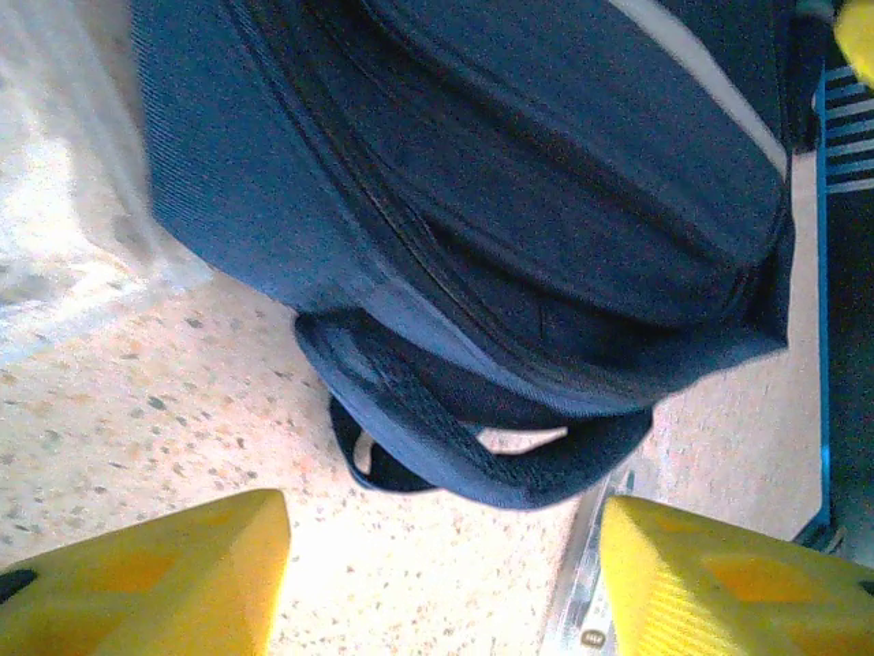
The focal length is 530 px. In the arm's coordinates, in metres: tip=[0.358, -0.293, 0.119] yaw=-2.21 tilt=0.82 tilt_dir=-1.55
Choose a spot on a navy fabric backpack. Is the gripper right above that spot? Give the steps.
Navy fabric backpack: pixel (514, 205)
Spot straight below the gripper: (239, 429)
Offset right in the image ≈ 0.064 m
Offset up in the image ≈ 0.072 m
Image right, in the arm's axes = (cos(yaw), sin(yaw)) = (cos(-2.21), sin(-2.21)) = (-0.597, -0.803)
Image up, in the arm's axes = (-sin(yaw), cos(yaw)) = (0.803, -0.597)
Move = offset right · image right + offset up · image up = 0.064 · (-0.597, -0.803) + 0.072 · (0.803, -0.597) = (0.020, -0.094) m
New position = tip + move = (0.358, -0.293) + (0.020, -0.094) = (0.378, -0.387) m
Distance to move = √(0.020² + (-0.094)²) = 0.096 m
Lined up (within 0.02 m)? 0.096 ≥ 0.02, so no
